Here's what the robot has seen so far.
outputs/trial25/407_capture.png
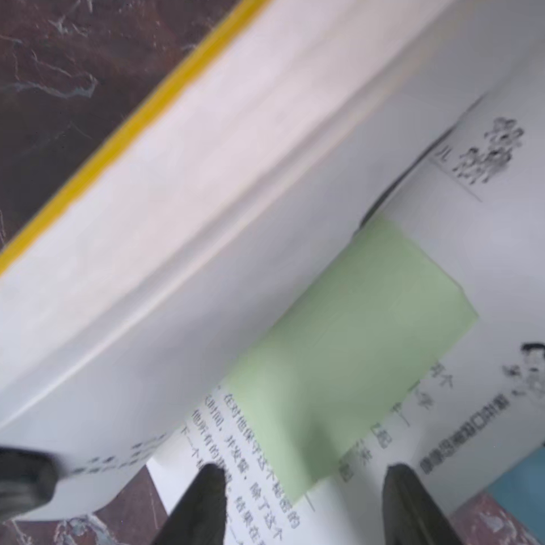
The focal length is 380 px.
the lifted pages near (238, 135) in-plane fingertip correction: Left: 0.3 inches, up: 3.1 inches
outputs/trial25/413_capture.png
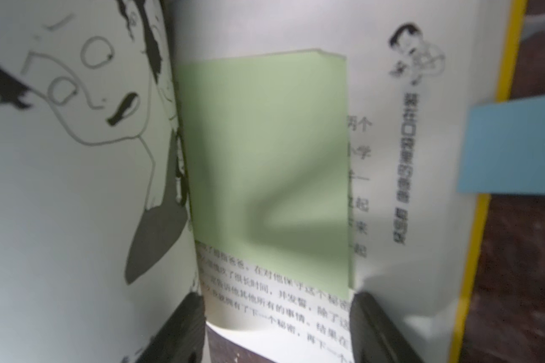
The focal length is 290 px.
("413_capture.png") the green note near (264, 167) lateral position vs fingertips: Left: 0.2 inches
